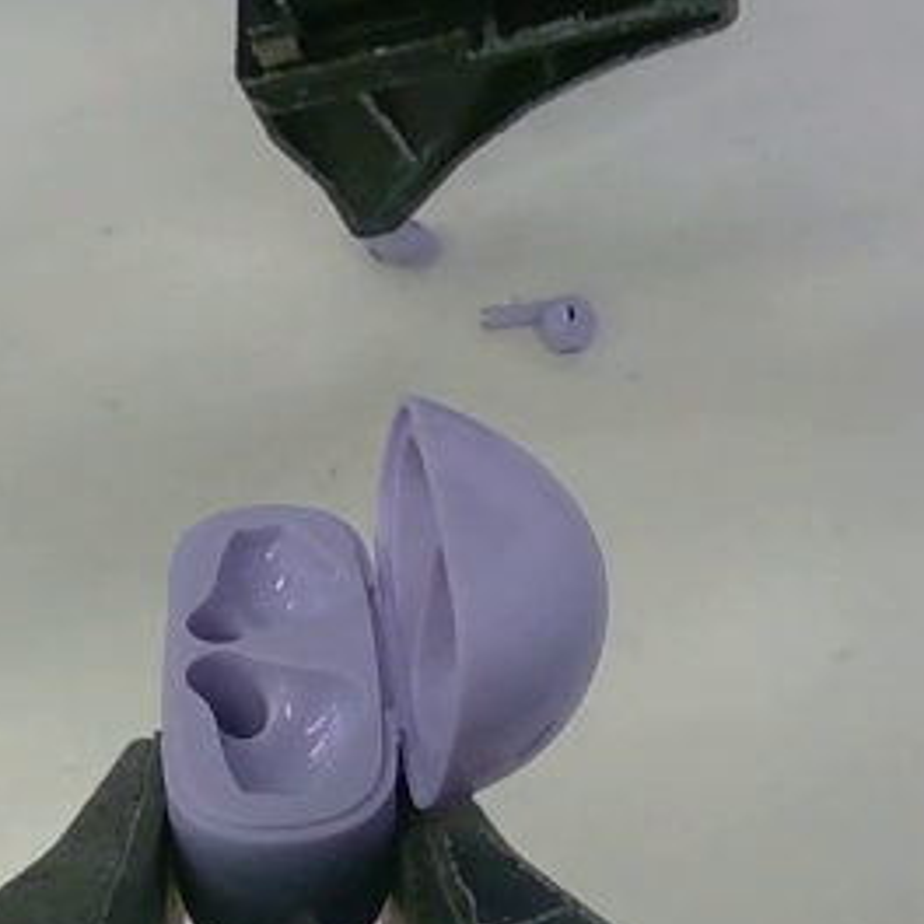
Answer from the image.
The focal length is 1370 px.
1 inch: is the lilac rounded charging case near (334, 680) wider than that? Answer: Yes.
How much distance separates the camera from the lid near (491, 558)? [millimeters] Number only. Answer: 113
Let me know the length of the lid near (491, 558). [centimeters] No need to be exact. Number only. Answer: 3
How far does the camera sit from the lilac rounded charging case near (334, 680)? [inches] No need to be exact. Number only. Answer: 5
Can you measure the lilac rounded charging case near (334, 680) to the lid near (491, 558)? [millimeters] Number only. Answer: 20
